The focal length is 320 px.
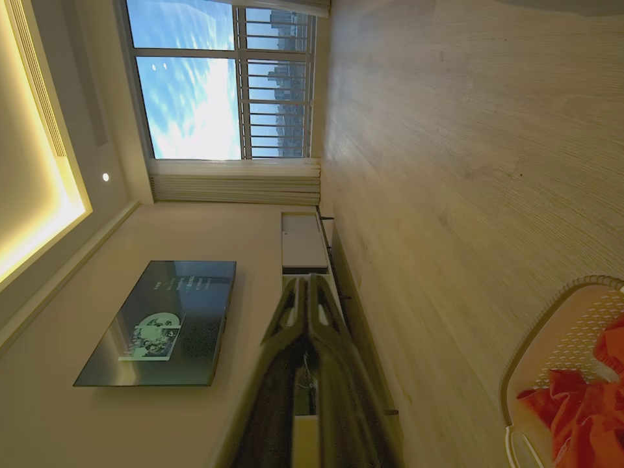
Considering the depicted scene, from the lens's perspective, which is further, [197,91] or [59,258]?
[197,91]

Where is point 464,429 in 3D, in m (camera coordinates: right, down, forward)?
(0.433, 0.557, 0.926)

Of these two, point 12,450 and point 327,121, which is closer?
point 12,450

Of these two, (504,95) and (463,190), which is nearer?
(504,95)

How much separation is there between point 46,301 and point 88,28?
2.78 meters

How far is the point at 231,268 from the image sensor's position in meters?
2.66

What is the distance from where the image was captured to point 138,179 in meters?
3.98

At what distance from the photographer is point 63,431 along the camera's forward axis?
5.224 ft

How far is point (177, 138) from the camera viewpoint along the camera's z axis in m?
4.19

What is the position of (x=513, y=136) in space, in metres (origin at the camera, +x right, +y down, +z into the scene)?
(0.441, -0.212, 0.715)

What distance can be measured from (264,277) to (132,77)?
9.482ft

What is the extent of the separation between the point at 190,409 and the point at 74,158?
9.258 ft

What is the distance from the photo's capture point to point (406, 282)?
4.449 ft

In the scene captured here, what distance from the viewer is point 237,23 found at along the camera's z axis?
369.6 cm

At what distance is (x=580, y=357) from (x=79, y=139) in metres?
4.10

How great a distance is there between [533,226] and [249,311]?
200.5 cm

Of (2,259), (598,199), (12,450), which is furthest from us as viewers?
(2,259)

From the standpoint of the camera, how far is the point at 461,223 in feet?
3.07

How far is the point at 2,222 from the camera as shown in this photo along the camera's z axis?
260.7cm

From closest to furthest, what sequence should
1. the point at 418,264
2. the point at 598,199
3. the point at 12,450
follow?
the point at 598,199 < the point at 418,264 < the point at 12,450

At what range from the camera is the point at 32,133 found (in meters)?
2.93

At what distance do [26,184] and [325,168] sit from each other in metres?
2.90

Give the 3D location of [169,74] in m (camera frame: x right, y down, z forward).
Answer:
(-1.745, -1.949, 3.906)
